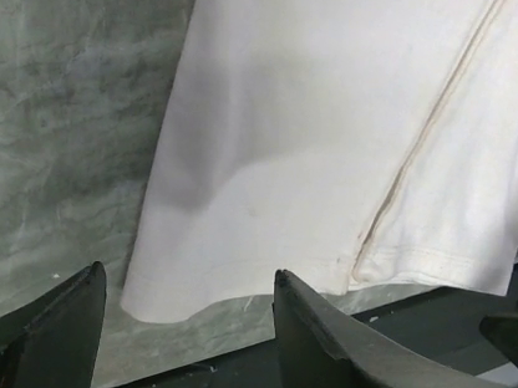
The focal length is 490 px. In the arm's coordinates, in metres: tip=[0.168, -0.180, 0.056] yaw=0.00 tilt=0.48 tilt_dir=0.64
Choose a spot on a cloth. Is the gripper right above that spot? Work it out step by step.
Cloth: at (387, 102)
Spot straight below the gripper: (143, 198)
Gap right in the picture ≈ 0.107 m
Gap up in the picture ≈ 0.025 m
Picture right, in the arm's axes = (cos(yaw), sin(yaw)) = (cos(0.00), sin(0.00)) = (1.000, 0.000)
Picture up, in the arm's axes = (-sin(yaw), cos(yaw)) = (0.000, 1.000)
Move = gap right × picture right + gap up × picture up = 0.107 × (1.000, 0.000) + 0.025 × (0.000, 1.000) = (0.107, 0.025) m
Goal = tip + move = (0.168, -0.180) + (0.107, 0.025) = (0.275, -0.155) m
Distance to move = √(0.107² + 0.025²) = 0.110 m
Lined up (within 0.02 m)? 0.110 ≥ 0.02, so no
